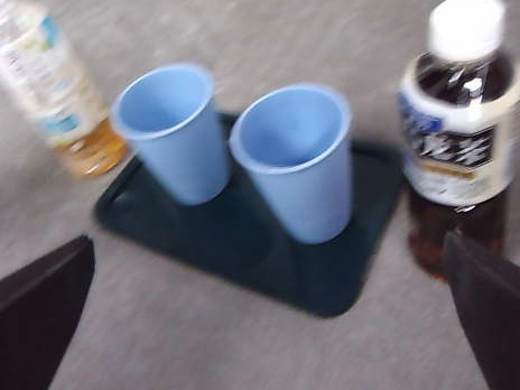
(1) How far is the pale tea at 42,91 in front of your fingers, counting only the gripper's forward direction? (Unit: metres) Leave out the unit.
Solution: 0.329
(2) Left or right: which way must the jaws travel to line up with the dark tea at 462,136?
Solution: right
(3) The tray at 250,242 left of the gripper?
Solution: Yes.
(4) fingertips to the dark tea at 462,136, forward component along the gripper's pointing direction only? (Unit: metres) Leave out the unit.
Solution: 0.128
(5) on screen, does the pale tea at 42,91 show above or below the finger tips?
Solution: Above.
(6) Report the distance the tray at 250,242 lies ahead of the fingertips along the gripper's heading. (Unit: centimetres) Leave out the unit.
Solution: 25.9
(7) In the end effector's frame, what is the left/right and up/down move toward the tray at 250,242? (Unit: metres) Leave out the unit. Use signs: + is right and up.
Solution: [-0.016, -0.173]
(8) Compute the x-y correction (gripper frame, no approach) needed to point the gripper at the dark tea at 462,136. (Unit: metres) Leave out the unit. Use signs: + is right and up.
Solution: [0.095, -0.022]
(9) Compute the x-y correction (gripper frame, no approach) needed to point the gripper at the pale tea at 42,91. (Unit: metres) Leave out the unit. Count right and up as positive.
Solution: [-0.202, -0.061]
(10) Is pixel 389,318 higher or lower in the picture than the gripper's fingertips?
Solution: Lower.
